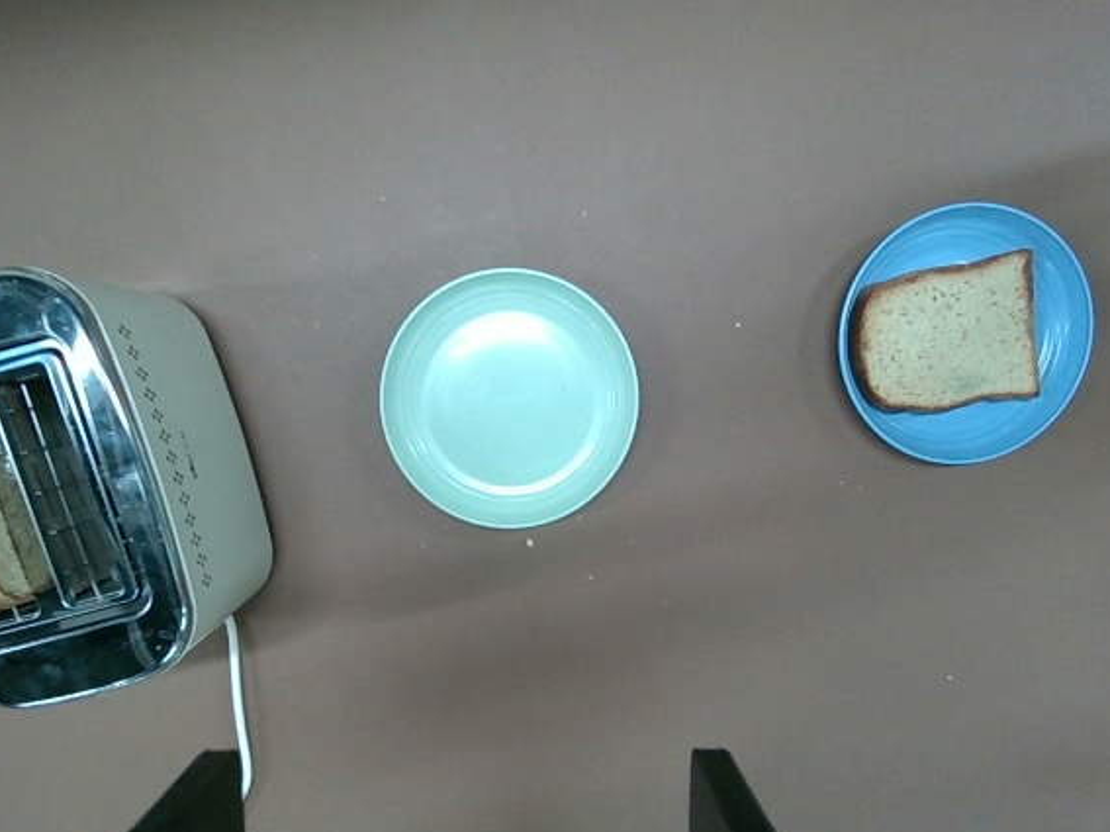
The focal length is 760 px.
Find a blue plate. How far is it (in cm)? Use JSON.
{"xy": [962, 233], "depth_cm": 58.3}
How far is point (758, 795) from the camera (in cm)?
66.0
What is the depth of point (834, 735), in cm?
65.2
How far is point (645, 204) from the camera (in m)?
0.584
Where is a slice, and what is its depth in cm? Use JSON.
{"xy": [944, 341], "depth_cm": 57.6}
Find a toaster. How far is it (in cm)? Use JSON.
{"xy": [91, 382], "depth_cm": 42.1}
